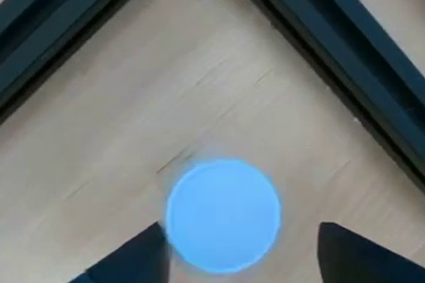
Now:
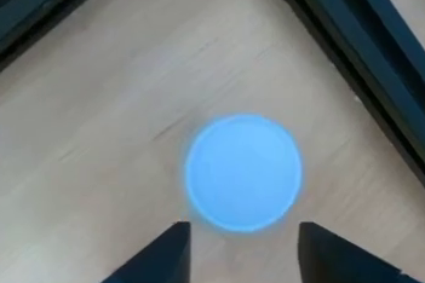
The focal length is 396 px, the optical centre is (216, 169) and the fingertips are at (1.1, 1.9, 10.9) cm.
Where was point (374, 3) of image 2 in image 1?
[362, 28]
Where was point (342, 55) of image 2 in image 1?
[335, 78]
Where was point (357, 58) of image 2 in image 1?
[350, 81]
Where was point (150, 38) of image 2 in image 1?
[149, 74]
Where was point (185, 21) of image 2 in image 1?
[182, 55]
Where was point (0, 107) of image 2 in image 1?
[7, 153]
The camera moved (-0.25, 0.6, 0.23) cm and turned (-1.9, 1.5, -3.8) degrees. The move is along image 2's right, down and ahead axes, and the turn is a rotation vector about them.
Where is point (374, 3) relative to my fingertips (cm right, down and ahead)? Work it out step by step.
Same point in image 1: (362, 28)
Lens distortion: small
Corrected for the turn = (362, 28) rotated by (1.9, -1.5, 3.8) degrees = (361, 24)
Parallax in y = 24 - 3 = 21 px
Pixels from centre = 24 - 169 = -145 px
Depth = (focal length * move down - pixels from centre * move ahead) / parallax = (396 * 0.6 - (-145) * 0.23) / 21 = (237.6 - (-33.35)) / 21 = 270.95 / 21 = 12.9 cm
Right of the camera = (x - centre x) * depth / focal length = (374 - 216) * 12.9 / 396 = 5.1 cm
Down from the camera = (y - centre y) * depth / focal length = (3 - 169) * 12.9 / 396 = -5.4 cm
From the fingertips = (right, down, depth) - fingertips = (5.1, -5.4, 12.9) - (1.1, 1.9, 10.9) = (4.0, -7.3, 2.0) cm
Is that point where the fingertips would close? no
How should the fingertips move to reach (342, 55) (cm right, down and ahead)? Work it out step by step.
Same point in image 1: (335, 78)
Lens distortion: small
Corrected for the turn = (335, 78) rotated by (1.9, -1.5, 3.8) degrees = (331, 73)
Parallax in y = 73 - 55 = 18 px
Pixels from centre = 73 - 169 = -96 px
Depth = (focal length * move down - pixels from centre * move ahead) / parallax = (396 * 0.6 - (-96) * 0.23) / 18 = (237.6 - (-22.08)) / 18 = 259.68 / 18 = 14.4 cm
Right of the camera = (x - centre x) * depth / focal length = (342 - 216) * 14.4 / 396 = 4.6 cm
Down from the camera = (y - centre y) * depth / focal length = (55 - 169) * 14.4 / 396 = -4.1 cm
From the fingertips = (right, down, depth) - fingertips = (4.6, -4.1, 14.4) - (1.1, 1.9, 10.9) = (3.5, -6.0, 3.5) cm
Is that point where the fingertips would close? no
